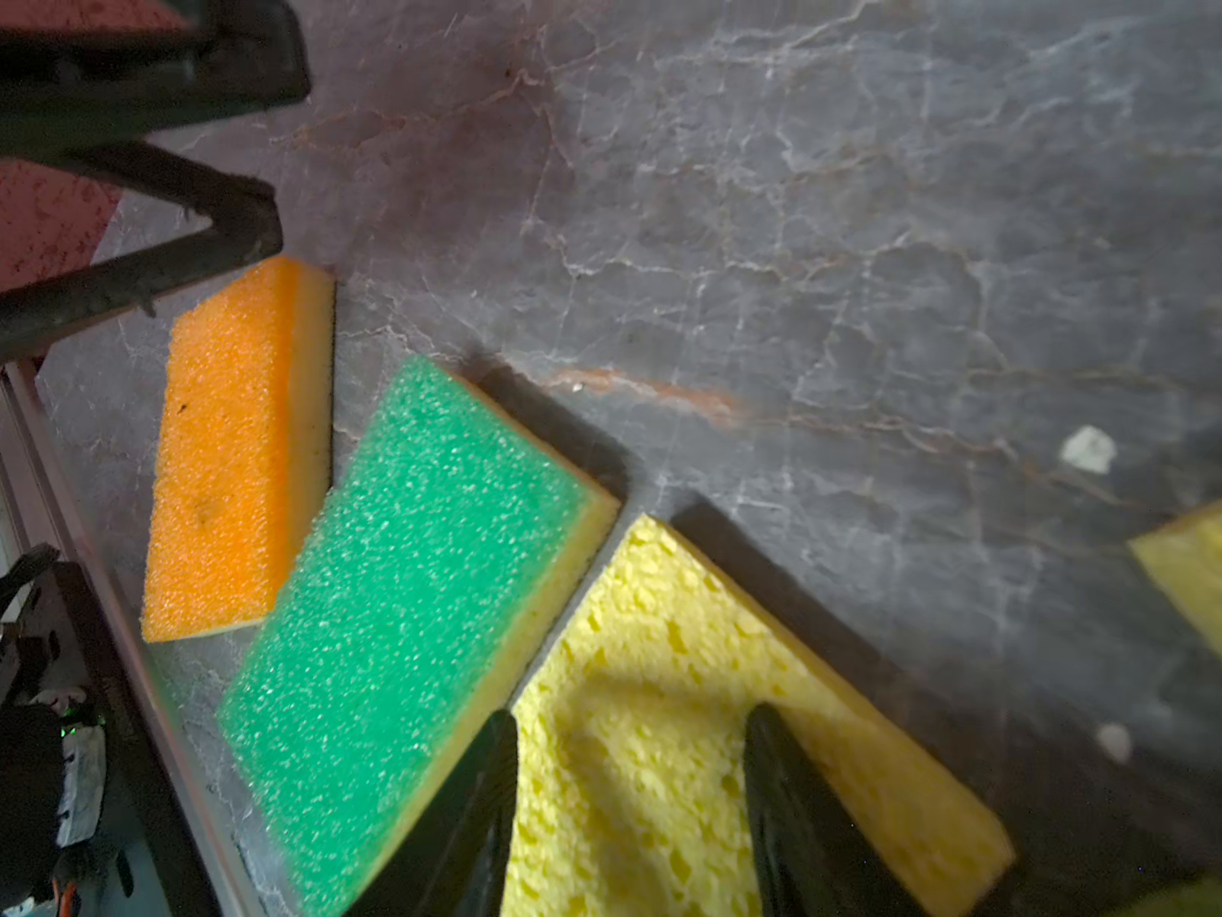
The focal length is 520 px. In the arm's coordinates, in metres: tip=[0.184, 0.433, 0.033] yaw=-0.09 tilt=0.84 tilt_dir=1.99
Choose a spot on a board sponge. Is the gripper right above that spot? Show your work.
Board sponge: at (463, 526)
Going straight down, the gripper lands at: (630, 731)
Offset right in the image ≈ -0.041 m
Offset up in the image ≈ 0.038 m
Image right, in the arm's axes = (cos(yaw), sin(yaw)) = (cos(-0.09), sin(-0.09)) = (0.996, -0.090)
Image up, in the arm's axes = (-sin(yaw), cos(yaw)) = (0.090, 0.996)
Move = offset right * image right + offset up * image up = -0.041 * (0.996, -0.090) + 0.038 * (0.090, 0.996) = (-0.037, 0.042) m
Goal = tip + move = (0.184, 0.433) + (-0.037, 0.042) = (0.147, 0.475) m
Distance to move = sqrt((-0.037)^2 + 0.042^2) = 0.056 m
Lined up (within 0.02 m)? 0.056 >= 0.02, so no
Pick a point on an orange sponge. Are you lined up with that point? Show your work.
Orange sponge: at (244, 422)
Going straight down, the gripper lands at: (630, 731)
Offset right in the image ≈ -0.137 m
Offset up in the image ≈ 0.074 m
Image right, in the arm's axes = (cos(yaw), sin(yaw)) = (cos(-0.09), sin(-0.09)) = (0.996, -0.090)
Image up, in the arm's axes = (-sin(yaw), cos(yaw)) = (0.090, 0.996)
Move = offset right * image right + offset up * image up = -0.137 * (0.996, -0.090) + 0.074 * (0.090, 0.996) = (-0.130, 0.086) m
Goal = tip + move = (0.184, 0.433) + (-0.130, 0.086) = (0.054, 0.519) m
Distance to move = sqrt((-0.130)^2 + 0.086^2) = 0.156 m
Lined up (within 0.02 m)? 0.156 >= 0.02, so no
